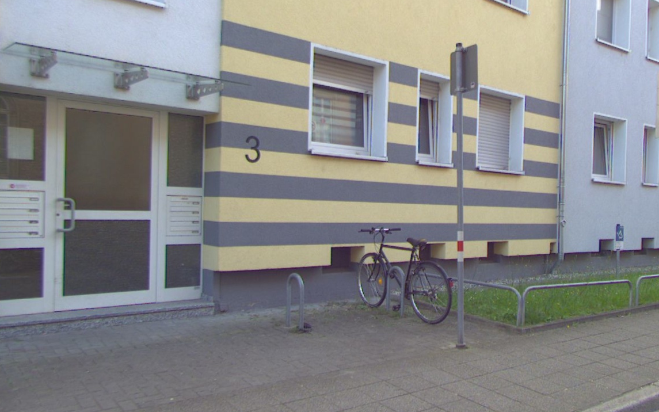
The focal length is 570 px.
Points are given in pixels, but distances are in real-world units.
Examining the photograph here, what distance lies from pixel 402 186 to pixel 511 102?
3.22 metres

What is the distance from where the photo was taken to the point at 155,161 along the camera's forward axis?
22.2 feet

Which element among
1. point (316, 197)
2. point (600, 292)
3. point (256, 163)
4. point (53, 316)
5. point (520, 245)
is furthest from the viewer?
point (520, 245)

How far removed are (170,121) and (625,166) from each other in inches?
376

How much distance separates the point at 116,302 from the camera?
656 cm

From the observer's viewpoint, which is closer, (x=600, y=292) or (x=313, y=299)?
(x=313, y=299)

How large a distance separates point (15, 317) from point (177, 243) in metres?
1.73

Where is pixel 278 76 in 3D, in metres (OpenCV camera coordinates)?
(-0.60, -1.52, 7.13)

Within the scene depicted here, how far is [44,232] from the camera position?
243 inches

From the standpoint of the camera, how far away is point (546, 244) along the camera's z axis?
33.7 ft

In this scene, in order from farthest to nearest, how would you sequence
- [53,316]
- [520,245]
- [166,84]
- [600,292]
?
1. [520,245]
2. [600,292]
3. [166,84]
4. [53,316]

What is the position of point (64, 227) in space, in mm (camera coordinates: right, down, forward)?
(-2677, 213, 6213)

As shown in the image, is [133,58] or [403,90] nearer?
[133,58]

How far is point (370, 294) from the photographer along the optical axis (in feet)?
24.4

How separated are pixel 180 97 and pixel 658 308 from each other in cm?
681

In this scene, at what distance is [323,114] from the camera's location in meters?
8.05

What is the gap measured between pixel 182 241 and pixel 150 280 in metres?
0.55

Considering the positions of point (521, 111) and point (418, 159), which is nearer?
point (418, 159)

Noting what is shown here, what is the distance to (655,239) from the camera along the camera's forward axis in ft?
40.6

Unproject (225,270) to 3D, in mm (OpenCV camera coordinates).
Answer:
(-1192, 728, 6917)

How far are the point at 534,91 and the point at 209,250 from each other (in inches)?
255

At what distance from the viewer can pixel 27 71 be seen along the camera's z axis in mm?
5723

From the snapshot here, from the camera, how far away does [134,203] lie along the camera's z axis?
6.62 metres
